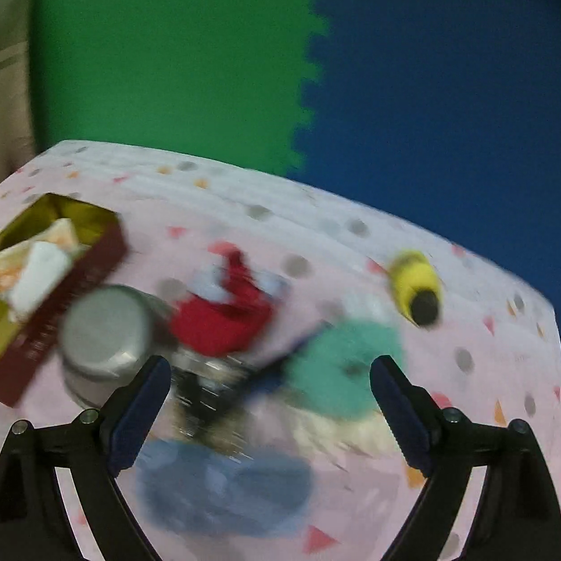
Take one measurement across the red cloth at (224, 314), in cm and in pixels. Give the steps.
True size ≈ 7.0 cm
Endpoints: (193, 349), (254, 282)
Apparent size = √((254 - 193)² + (349 - 282)²) = 91 px
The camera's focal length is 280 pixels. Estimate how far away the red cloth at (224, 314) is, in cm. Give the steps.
Depth = focal length · true size / apparent size = 280 · 7.0 / 91 = 21.5 cm
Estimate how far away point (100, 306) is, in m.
0.20
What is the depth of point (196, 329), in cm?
20.3
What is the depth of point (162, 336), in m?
0.21
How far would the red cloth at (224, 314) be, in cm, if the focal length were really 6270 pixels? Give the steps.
Depth = focal length · true size / apparent size = 6270 · 7.0 / 91 = 482.3 cm
